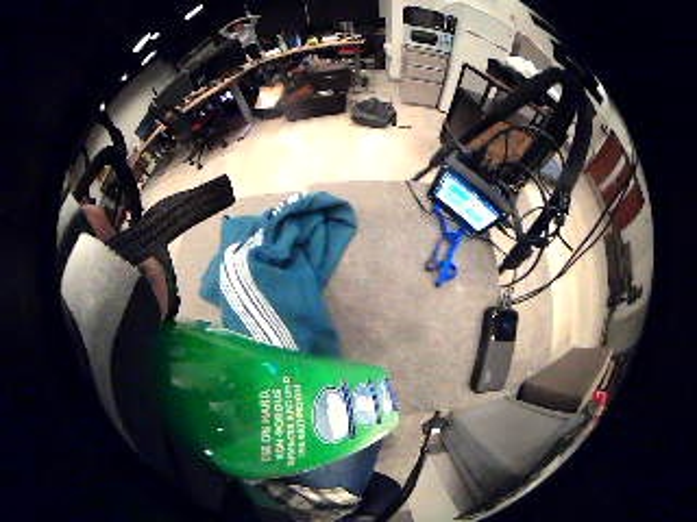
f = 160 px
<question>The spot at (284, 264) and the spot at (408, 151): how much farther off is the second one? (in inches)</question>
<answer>32.2 in farther.</answer>
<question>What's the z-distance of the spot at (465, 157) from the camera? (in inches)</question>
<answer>Around 7.8 in.</answer>
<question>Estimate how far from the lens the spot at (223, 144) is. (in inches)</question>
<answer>It's about 55.6 in away.</answer>
